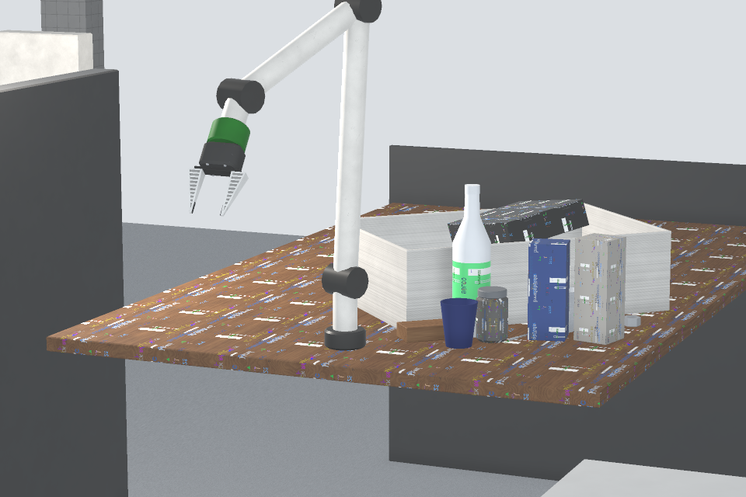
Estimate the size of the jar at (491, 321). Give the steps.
Actual size ≈ 11.2 cm
Opposite edges: (491, 286), (491, 342)
Size in pixels = 342 - 286 = 56 px
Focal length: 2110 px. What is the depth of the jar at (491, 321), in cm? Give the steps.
Depth = focal length * actual size / size in pixels = 2110 * 11.2 / 56 = 422.0 cm
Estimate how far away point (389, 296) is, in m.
4.31
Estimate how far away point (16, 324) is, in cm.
506.0
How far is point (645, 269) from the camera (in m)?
4.42
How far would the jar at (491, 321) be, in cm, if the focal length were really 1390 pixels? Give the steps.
Depth = focal length * actual size / size in pixels = 1390 * 11.2 / 56 = 278.0 cm
